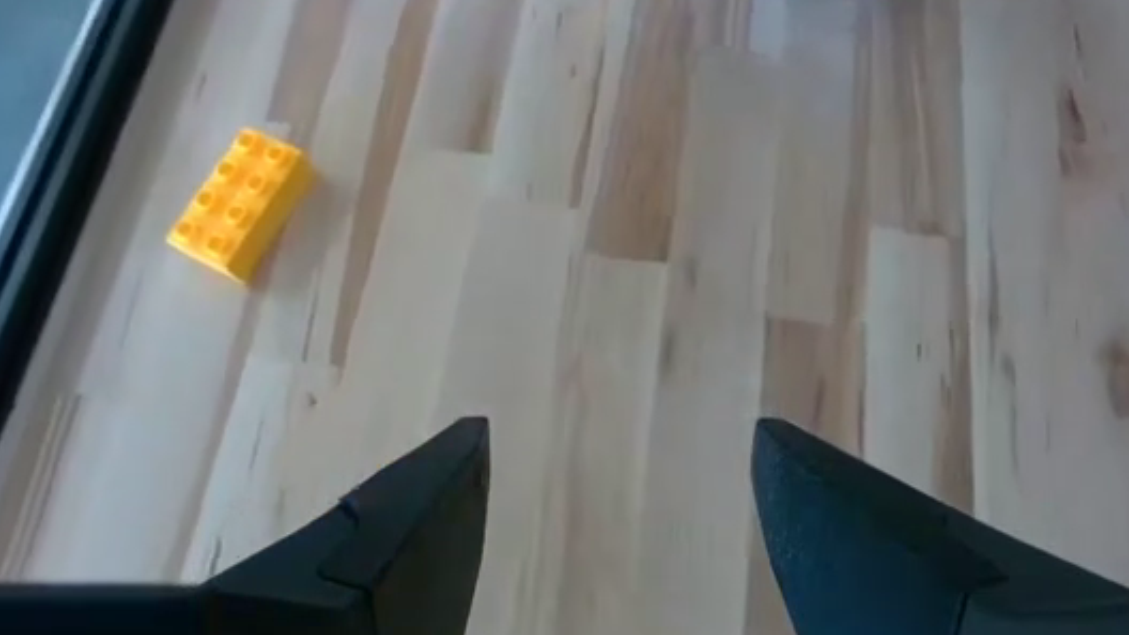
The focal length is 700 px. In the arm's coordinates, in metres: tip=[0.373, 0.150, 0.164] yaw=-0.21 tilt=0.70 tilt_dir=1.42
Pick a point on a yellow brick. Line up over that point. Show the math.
Yellow brick: pixel (225, 231)
Where the gripper would land: (618, 532)
Offset right in the image ≈ -0.167 m
Offset up in the image ≈ 0.124 m
Image right, in the arm's axes = (cos(yaw), sin(yaw)) = (cos(-0.21), sin(-0.21)) = (0.978, -0.208)
Image up, in the arm's axes = (-sin(yaw), cos(yaw)) = (0.208, 0.978)
Move = offset right × image right + offset up × image up = -0.167 × (0.978, -0.208) + 0.124 × (0.208, 0.978) = (-0.138, 0.156) m
Goal = tip + move = (0.373, 0.150) + (-0.138, 0.156) = (0.235, 0.306) m
Distance to move = √((-0.138)² + 0.156²) = 0.208 m
Lined up to begin with (within 0.02 m)? 0.208 ≥ 0.02, so no
